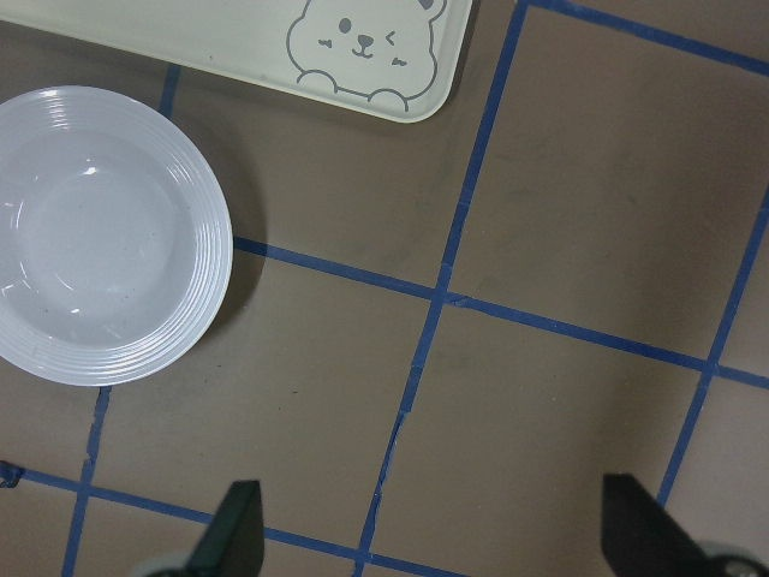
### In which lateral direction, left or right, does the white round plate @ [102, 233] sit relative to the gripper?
left

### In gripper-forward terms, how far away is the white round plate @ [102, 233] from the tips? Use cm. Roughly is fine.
29

